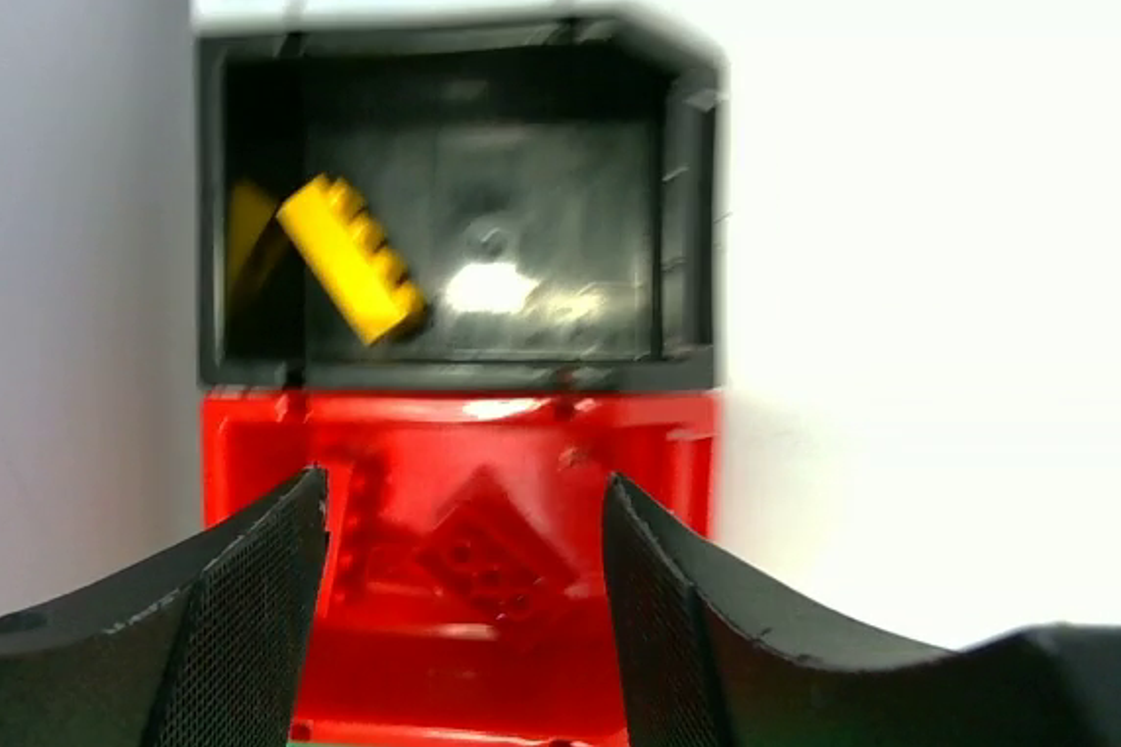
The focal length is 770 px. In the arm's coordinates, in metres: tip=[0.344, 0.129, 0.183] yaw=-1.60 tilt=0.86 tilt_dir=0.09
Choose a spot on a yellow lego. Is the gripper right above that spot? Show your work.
Yellow lego: pixel (326, 222)
Going straight down, the gripper lands at: (537, 424)
Gap right in the picture: about -0.079 m
Gap up in the picture: about 0.079 m
Picture right, in the arm's axes = (cos(yaw), sin(yaw)) = (cos(-1.60), sin(-1.60)) = (-0.029, -1.000)
Picture up, in the arm's axes = (-sin(yaw), cos(yaw)) = (1.000, -0.029)
Move = gap right * picture right + gap up * picture up = -0.079 * (-0.029, -1.000) + 0.079 * (1.000, -0.029) = (0.081, 0.077) m
New position = tip + move = (0.344, 0.129) + (0.081, 0.077) = (0.425, 0.206) m
Distance to move = sqrt(0.081^2 + 0.077^2) = 0.112 m
Lined up (within 0.02 m)? 0.112 >= 0.02, so no
